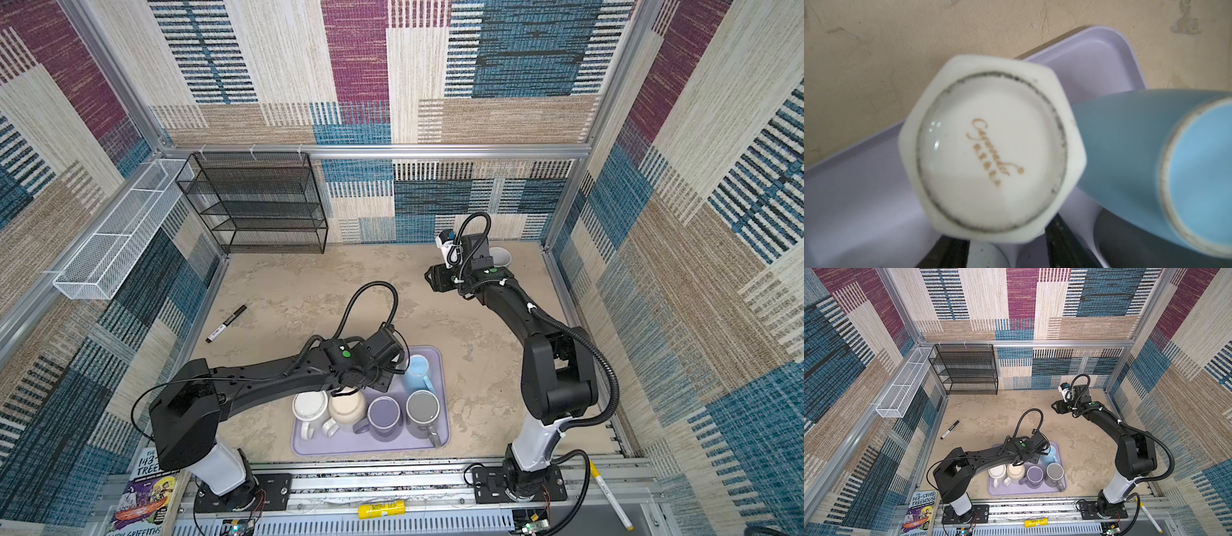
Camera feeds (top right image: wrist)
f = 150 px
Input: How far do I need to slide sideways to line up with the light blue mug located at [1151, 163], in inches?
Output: Roughly 2.2 in to the right for the light blue mug located at [1151, 163].
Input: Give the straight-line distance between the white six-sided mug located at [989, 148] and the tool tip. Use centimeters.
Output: 6.5 cm in a straight line.
